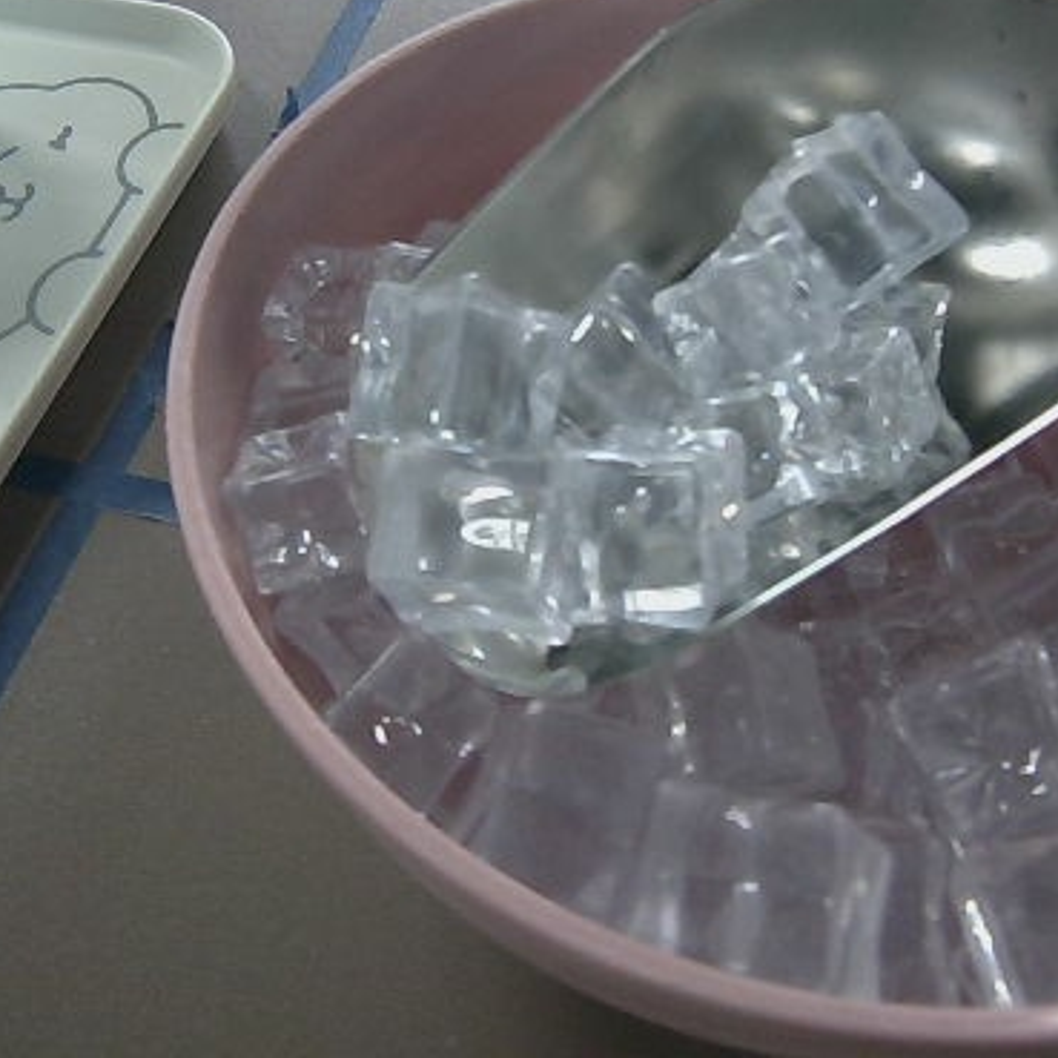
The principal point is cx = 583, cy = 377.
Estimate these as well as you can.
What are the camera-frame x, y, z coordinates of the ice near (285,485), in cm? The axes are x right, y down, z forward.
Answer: (-4.5, 1.6, 20.2)
